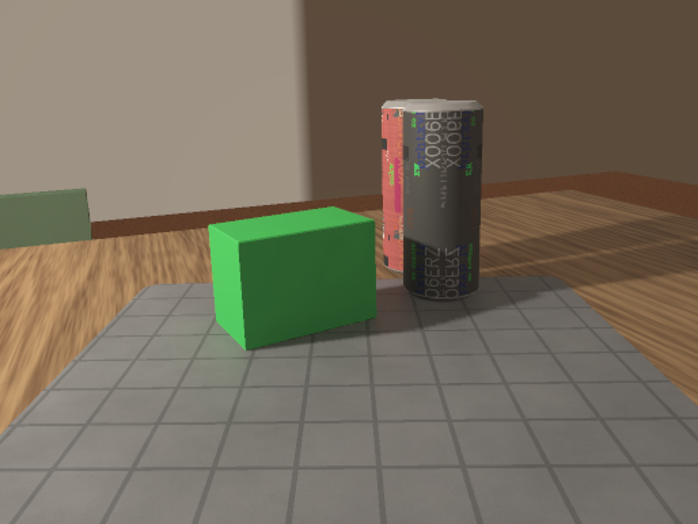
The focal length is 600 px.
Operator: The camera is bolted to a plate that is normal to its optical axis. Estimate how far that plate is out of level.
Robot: About 73 deg
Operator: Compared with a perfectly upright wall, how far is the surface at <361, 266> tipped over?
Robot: About 0 deg
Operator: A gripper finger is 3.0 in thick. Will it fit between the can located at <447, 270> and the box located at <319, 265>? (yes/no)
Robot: No
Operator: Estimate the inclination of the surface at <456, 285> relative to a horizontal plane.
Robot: About 90 deg
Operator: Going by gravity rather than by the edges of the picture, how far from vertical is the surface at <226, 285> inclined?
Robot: About 0 deg
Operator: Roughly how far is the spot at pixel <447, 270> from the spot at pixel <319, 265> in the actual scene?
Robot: About 3.8 in
